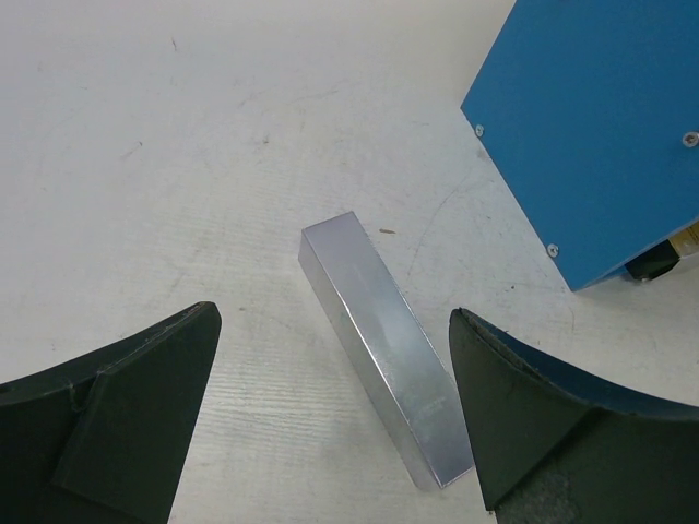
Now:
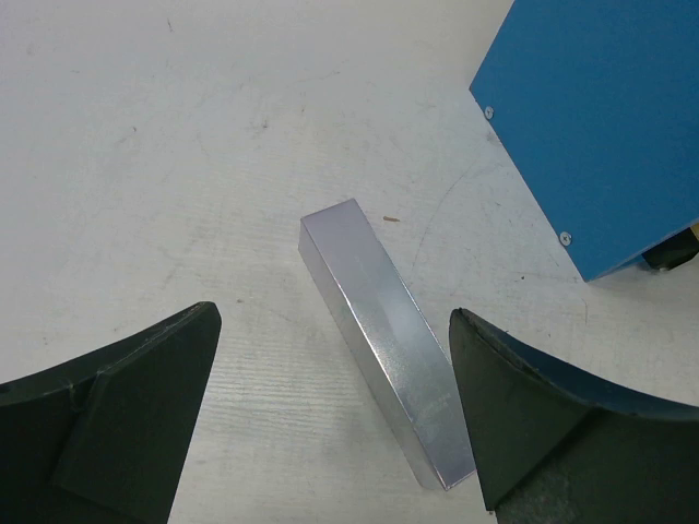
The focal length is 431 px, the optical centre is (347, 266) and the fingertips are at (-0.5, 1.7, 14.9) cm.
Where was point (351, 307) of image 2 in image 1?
[350, 314]
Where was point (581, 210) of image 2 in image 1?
[568, 222]
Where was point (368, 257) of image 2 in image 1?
[366, 266]
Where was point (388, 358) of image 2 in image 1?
[385, 362]
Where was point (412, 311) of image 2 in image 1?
[408, 318]
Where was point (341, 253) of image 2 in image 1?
[340, 263]
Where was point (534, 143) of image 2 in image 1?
[523, 159]
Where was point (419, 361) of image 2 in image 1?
[416, 366]
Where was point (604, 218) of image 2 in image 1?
[589, 231]
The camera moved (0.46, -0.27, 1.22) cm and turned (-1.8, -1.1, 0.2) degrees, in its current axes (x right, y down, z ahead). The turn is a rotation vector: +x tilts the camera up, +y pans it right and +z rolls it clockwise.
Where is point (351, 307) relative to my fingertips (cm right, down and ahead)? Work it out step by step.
In image 1: (350, 314)
Lens distortion: small
Corrected for the turn = (350, 314) rotated by (1.8, 1.1, -0.2) degrees = (358, 300)
Disparity in x = 358 - 351 = 7 px, too small to triangulate
Depth ≈ 23.9 cm
Right of the camera = (x - centre x) · depth / focal length = (351 - 347) · 23.9 / 431 = 0.2 cm
Down from the camera = (y - centre y) · depth / focal length = (307 - 266) · 23.9 / 431 = 2.3 cm
Offset = (right, down, depth) - fingertips = (0.2, 2.3, 23.9) - (-0.5, 1.7, 14.9) = (0.7, 0.6, 9.0) cm
If I closed now, would that point be between the fingertips? no
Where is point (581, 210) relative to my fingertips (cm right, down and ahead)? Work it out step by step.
In image 1: (568, 222)
Lens distortion: small
Corrected for the turn = (568, 222) rotated by (1.8, 1.1, -0.2) degrees = (579, 207)
Disparity in y = 207 - 210 = -3 px, too small to triangulate
Depth ≈ 30.5 cm
Right of the camera ≈ 16.8 cm
Down from the camera ≈ -4.1 cm
Offset = (right, down, depth) - fingertips = (16.8, -4.1, 30.5) - (-0.5, 1.7, 14.9) = (17.3, -5.8, 15.6) cm
If I closed now, would that point be between the fingertips? no
